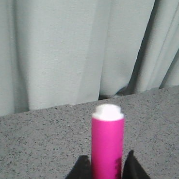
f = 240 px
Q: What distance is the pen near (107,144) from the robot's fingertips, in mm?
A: 27 millimeters
